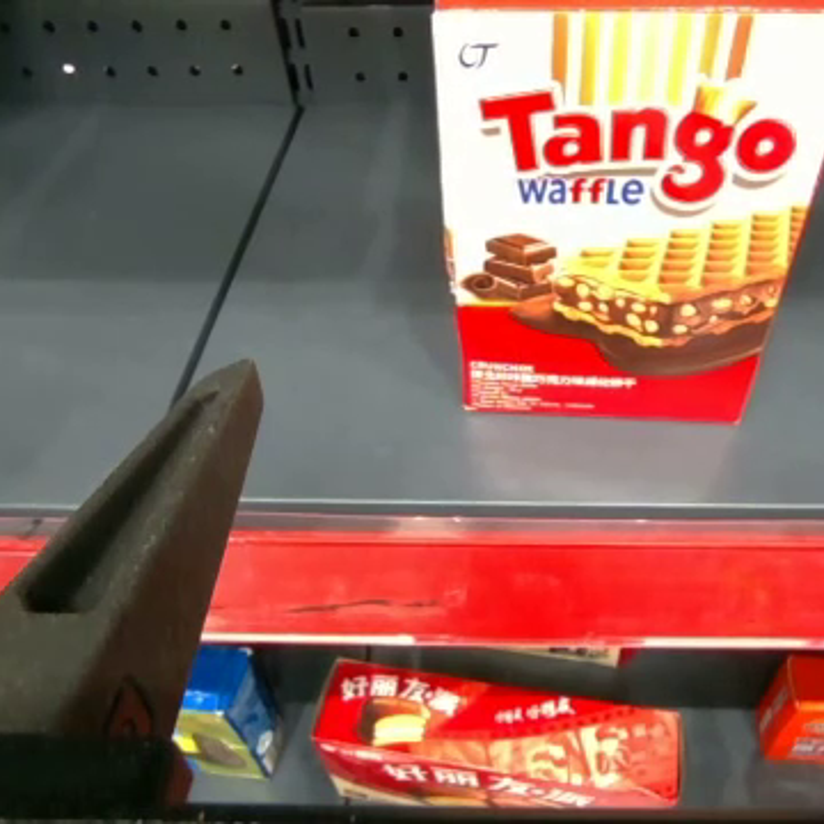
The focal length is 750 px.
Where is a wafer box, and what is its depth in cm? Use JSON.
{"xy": [651, 207], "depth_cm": 19.9}
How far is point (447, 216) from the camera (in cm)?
20.5
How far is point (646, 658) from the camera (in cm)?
62.0
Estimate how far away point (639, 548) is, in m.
0.229
